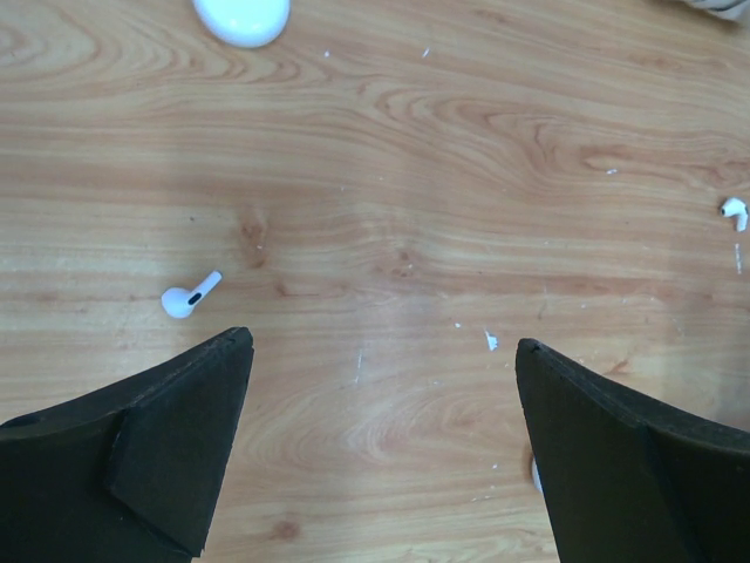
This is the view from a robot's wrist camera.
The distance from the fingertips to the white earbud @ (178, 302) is 13.6 cm.
